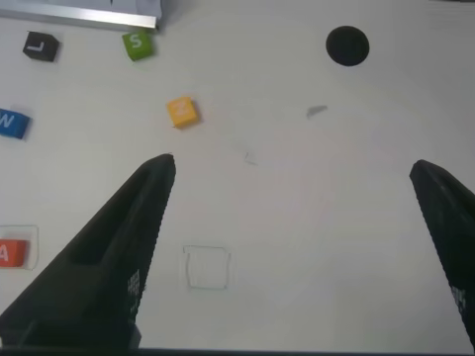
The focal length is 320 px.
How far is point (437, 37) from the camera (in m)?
0.436
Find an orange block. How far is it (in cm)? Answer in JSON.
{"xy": [7, 250], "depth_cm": 35.3}
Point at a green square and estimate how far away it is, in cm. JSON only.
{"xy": [137, 41], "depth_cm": 39.9}
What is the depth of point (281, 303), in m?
0.371
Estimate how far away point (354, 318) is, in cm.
37.1
